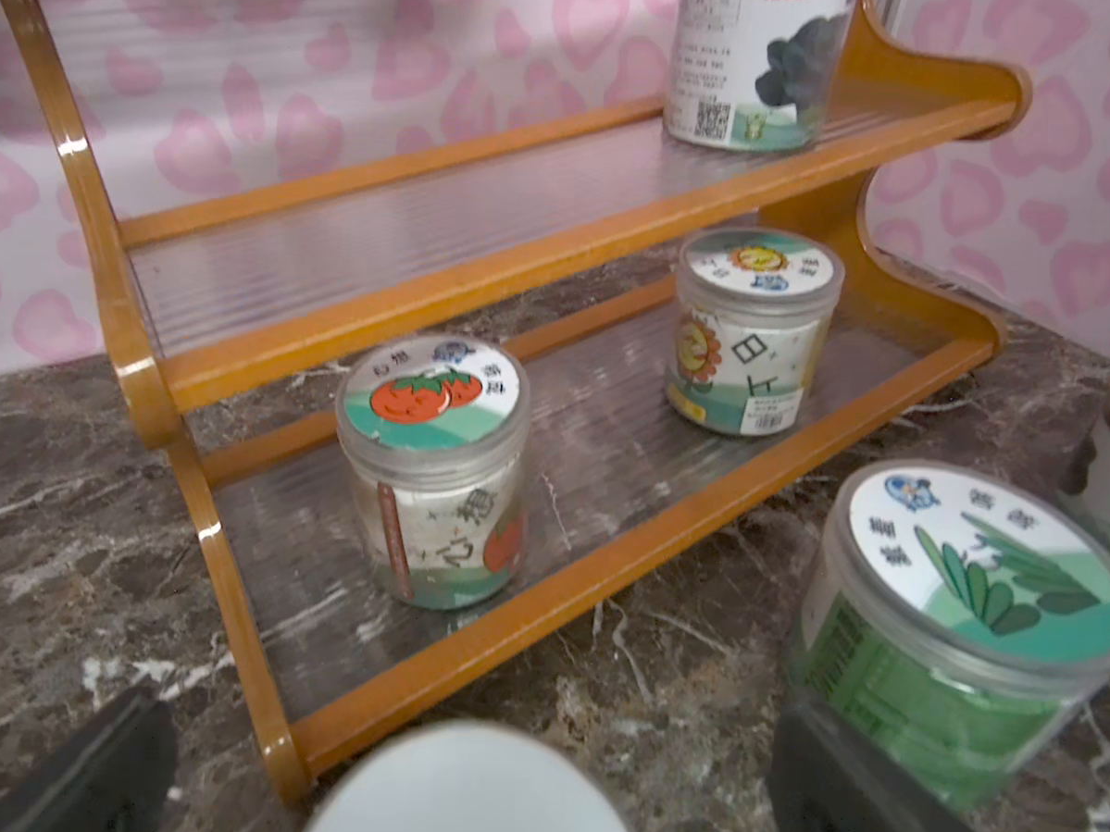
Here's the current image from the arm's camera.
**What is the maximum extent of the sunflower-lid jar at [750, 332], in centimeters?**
It comes to about 11.6 cm.

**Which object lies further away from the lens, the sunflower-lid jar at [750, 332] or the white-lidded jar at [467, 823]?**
The sunflower-lid jar, it's more distant.

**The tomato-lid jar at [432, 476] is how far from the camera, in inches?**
Close to 9.3 in.

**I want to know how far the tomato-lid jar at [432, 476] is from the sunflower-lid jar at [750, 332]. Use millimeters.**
Roughly 196 mm.

